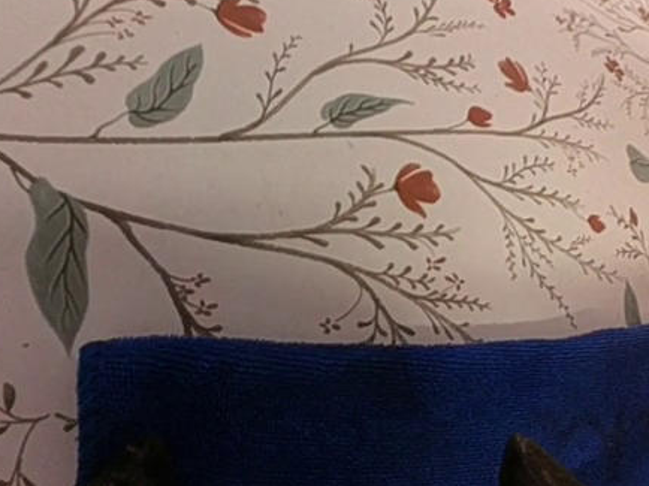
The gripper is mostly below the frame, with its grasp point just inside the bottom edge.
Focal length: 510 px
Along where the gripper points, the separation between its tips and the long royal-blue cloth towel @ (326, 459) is 0.009 m.
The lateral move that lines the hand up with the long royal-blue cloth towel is 0.002 m left.
